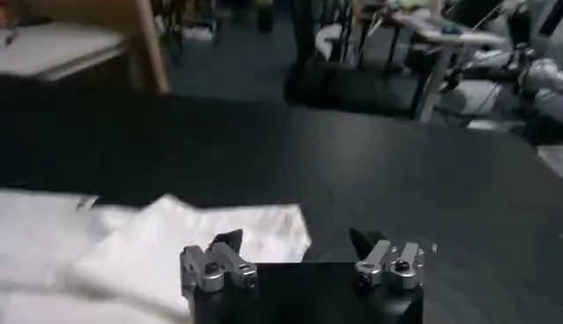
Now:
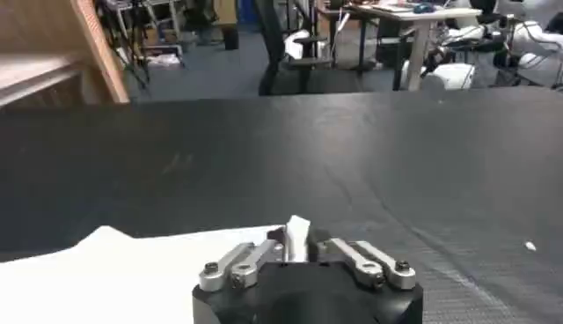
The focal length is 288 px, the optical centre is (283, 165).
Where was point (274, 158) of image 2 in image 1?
[285, 162]
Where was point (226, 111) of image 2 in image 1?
[254, 115]
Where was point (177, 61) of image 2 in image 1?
[210, 36]
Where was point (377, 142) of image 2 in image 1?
[363, 161]
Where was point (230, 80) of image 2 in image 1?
[259, 64]
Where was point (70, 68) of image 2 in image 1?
[121, 46]
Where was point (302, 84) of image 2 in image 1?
[325, 83]
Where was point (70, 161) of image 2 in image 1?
[139, 140]
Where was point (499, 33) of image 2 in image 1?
[516, 66]
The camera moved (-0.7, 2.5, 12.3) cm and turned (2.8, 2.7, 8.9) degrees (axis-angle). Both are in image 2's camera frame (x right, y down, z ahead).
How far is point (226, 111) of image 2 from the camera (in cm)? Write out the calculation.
Same point in image 1: (254, 115)
Lens distortion: small
With the camera's turn undone = (254, 115) rotated by (-2.8, -2.7, -8.9) degrees = (234, 135)
Parallax in y = 135 - 111 = 24 px
Pixels from centre = 135 - 165 = -30 px
Depth = (focal length * move down - pixels from centre * move ahead) / parallax = (288 * 2.5 - (-30) * 12.3) / 24 = (720 - (-369)) / 24 = 1089 / 24 = 45.4 cm
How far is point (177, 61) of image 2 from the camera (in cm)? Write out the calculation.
Same point in image 1: (210, 36)
Lens distortion: small
With the camera's turn undone = (210, 36) rotated by (-2.8, -2.7, -8.9) degrees = (179, 64)
Parallax in y = 64 - 61 = 3 px, too small to triangulate
Estimated depth ≈ 438.1 cm
